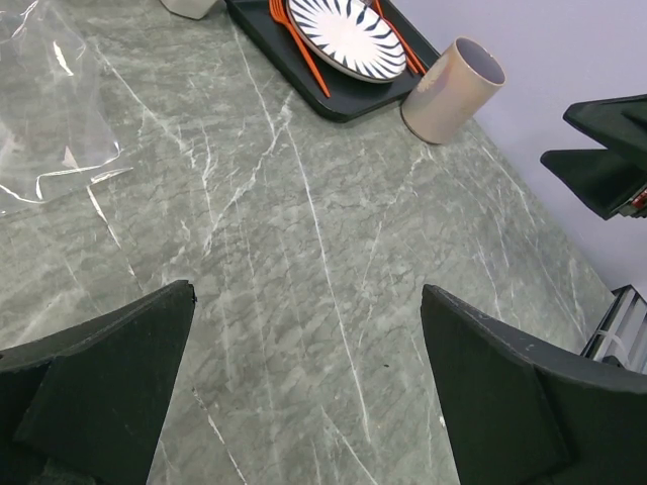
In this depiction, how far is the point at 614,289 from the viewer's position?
25.67 inches

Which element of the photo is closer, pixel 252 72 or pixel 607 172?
pixel 607 172

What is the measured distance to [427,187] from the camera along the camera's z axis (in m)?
0.513

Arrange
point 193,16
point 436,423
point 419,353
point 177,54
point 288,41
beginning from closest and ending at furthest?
point 436,423 < point 419,353 < point 177,54 < point 193,16 < point 288,41

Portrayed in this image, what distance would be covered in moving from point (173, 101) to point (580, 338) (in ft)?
1.858

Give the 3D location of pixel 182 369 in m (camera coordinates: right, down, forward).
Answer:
(-0.098, 0.088, 0.278)

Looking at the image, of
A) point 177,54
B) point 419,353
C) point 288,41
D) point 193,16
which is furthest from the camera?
point 288,41

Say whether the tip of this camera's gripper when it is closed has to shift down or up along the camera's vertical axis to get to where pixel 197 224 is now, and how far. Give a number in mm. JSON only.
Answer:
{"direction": "up", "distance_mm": 35}

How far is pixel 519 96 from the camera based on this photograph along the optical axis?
2.142ft

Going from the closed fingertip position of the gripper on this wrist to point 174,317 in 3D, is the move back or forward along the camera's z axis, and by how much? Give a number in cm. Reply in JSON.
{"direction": "back", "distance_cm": 1.9}

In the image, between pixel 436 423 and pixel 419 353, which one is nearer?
pixel 436 423

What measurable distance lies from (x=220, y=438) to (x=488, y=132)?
66.3 cm

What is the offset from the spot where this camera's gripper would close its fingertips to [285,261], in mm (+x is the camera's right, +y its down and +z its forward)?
(-27, -3, 210)

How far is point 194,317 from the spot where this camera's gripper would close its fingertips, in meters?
0.178

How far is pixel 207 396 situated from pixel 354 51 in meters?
0.510

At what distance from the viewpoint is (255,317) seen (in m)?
0.321

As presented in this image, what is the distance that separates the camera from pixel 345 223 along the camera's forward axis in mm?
416

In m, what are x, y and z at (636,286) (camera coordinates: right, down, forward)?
(0.507, 0.067, 0.631)

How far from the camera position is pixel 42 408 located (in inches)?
2.76

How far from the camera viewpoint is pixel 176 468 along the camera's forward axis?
0.248m

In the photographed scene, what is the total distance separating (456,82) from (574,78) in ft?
0.798

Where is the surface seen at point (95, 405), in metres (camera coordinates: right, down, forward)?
(-0.050, 0.035, 0.086)

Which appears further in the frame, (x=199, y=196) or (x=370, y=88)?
(x=370, y=88)

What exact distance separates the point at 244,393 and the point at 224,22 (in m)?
0.436

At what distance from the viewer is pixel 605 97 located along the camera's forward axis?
0.572 metres

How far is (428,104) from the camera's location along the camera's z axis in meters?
0.528

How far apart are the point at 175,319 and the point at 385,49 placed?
0.611 metres
